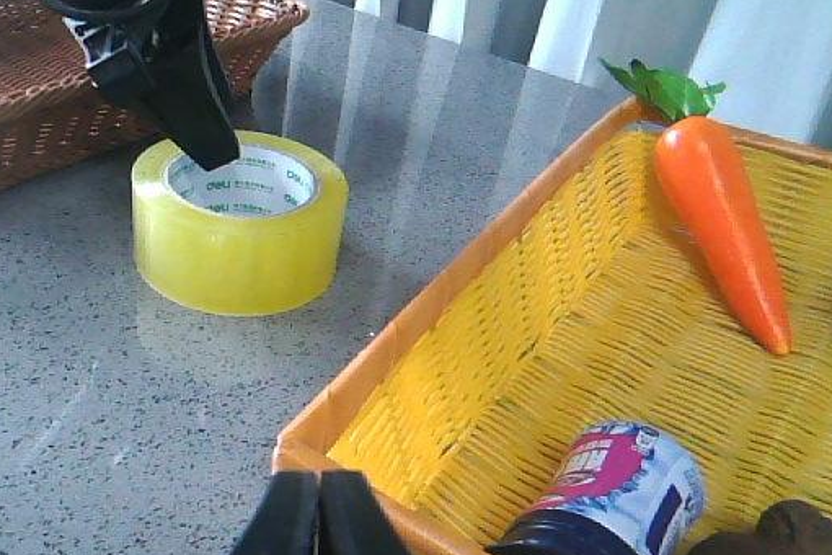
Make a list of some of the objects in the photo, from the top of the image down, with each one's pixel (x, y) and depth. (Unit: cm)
- orange toy carrot: [700, 168], 44.5 cm
- yellow tape roll: [256, 234], 38.4 cm

